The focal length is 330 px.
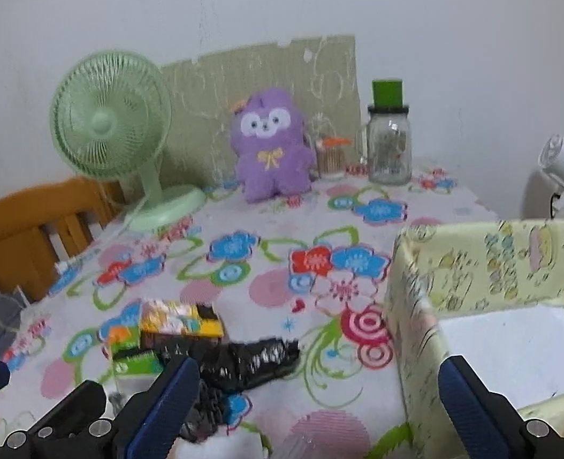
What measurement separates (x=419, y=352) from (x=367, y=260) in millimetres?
226

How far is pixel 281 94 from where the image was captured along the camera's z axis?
24.24 inches

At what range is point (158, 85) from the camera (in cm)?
44.9

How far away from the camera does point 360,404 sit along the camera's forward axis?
0.211 metres

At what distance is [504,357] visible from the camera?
207mm

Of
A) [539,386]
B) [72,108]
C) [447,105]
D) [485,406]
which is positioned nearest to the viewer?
[485,406]

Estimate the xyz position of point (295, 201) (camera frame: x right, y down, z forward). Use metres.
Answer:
(0.023, -0.049, 0.565)

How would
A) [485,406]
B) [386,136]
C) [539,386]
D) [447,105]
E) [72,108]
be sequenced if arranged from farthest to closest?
[447,105]
[386,136]
[72,108]
[539,386]
[485,406]

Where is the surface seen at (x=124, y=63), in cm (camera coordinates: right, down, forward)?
(-24.2, -25.6, 41.6)

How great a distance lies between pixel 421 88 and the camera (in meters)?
0.612

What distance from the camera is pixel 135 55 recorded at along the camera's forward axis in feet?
1.371

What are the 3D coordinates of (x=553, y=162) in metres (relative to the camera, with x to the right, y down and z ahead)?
(0.556, -0.163, 0.509)

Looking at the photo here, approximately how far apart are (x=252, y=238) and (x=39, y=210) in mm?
668

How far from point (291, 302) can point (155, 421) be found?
10.26 inches

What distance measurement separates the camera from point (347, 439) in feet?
0.617

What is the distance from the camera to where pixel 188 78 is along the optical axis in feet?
2.054

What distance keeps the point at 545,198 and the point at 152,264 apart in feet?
3.109

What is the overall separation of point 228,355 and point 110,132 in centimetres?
39.5

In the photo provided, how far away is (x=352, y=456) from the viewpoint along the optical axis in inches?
6.90

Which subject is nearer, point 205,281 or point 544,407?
point 544,407

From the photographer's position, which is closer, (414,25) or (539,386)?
(539,386)

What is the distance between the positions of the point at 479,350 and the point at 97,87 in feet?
1.922
